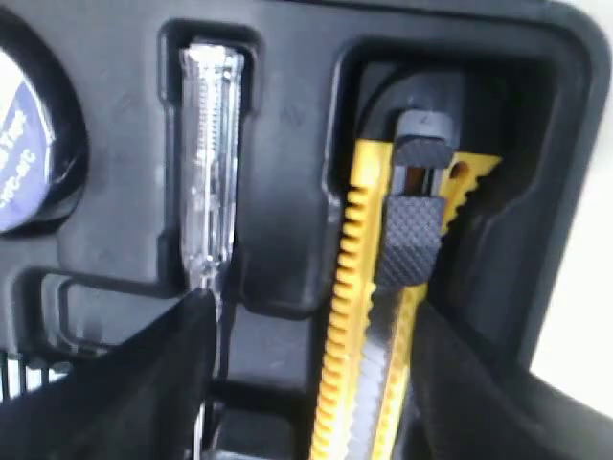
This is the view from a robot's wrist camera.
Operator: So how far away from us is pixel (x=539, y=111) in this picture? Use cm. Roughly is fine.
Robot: Maybe 10 centimetres.
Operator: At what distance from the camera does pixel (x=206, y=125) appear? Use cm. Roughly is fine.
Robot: I'd estimate 11 centimetres.
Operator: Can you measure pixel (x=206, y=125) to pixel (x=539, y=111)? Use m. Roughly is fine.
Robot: About 0.07 metres, straight-line.
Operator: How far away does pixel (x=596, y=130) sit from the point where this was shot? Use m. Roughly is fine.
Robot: Approximately 0.09 metres.
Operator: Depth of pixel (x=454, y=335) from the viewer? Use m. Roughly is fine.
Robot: Maybe 0.10 metres.
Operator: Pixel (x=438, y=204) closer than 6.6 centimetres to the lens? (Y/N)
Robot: N
